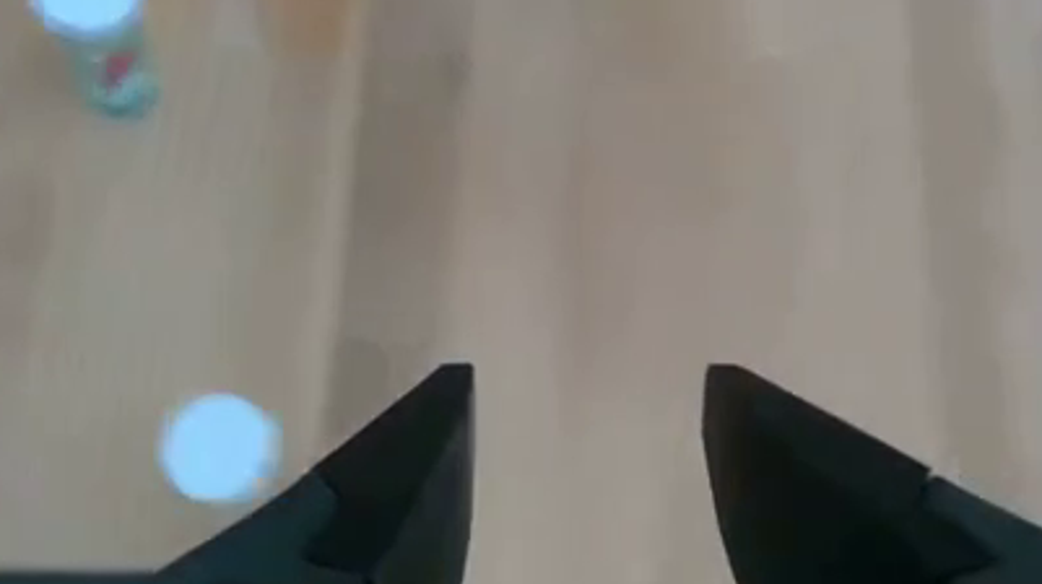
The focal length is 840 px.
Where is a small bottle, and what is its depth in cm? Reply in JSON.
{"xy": [214, 450], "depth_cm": 20.6}
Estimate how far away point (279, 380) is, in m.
0.274
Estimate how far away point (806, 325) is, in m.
0.387
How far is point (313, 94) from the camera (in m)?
0.304
